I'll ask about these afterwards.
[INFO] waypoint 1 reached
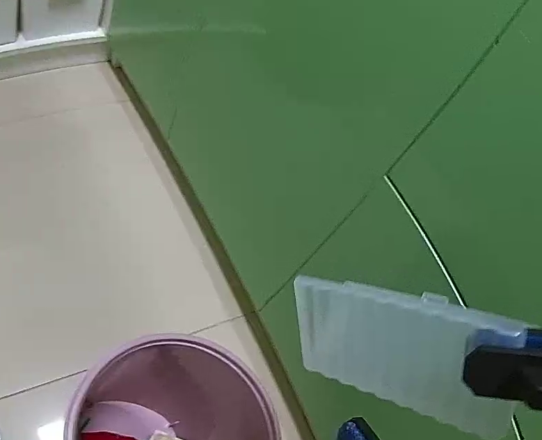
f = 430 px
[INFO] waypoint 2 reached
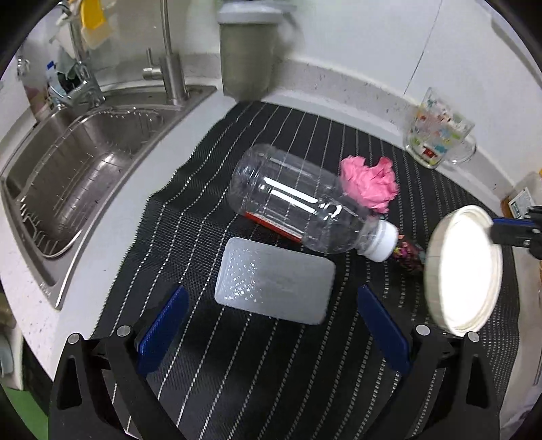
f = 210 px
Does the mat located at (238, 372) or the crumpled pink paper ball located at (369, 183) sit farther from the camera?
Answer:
the crumpled pink paper ball
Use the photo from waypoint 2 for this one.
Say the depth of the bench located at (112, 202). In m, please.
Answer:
0.176 m
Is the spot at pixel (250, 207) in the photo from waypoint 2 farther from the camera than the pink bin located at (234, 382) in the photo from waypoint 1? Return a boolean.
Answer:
false
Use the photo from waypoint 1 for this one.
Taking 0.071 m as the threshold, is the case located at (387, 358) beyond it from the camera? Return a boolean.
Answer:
true
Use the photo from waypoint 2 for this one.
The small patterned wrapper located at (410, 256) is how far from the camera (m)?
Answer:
0.153 m
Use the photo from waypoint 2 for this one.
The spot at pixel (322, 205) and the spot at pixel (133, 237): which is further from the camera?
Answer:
the spot at pixel (133, 237)
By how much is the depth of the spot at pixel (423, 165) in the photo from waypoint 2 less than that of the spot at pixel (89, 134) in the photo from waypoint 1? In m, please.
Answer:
0.610 m
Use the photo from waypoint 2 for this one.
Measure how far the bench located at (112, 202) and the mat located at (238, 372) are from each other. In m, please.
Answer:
0.206 m
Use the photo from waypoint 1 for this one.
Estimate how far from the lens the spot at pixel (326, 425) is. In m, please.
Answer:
0.593 m
